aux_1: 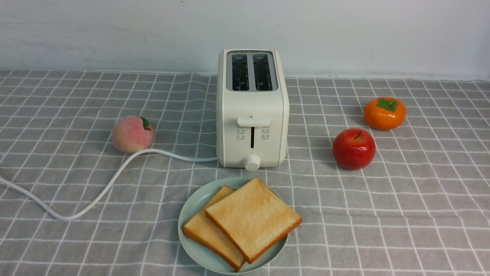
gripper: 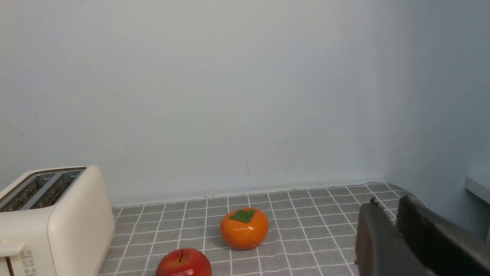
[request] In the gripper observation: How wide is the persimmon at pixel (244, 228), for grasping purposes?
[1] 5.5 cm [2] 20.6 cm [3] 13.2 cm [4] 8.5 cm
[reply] [4]
